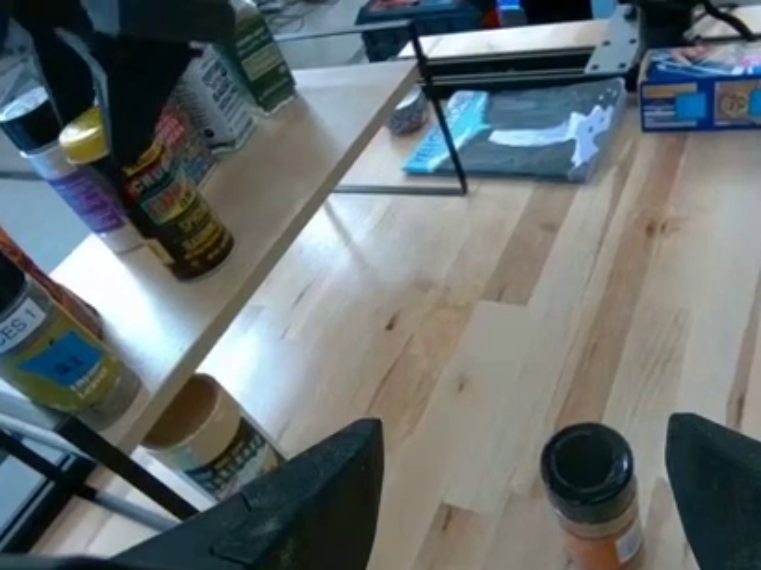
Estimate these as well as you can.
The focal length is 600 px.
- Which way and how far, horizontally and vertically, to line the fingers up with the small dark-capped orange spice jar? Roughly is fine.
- right: 47 mm and down: 110 mm
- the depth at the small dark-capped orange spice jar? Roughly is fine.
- around 278 mm
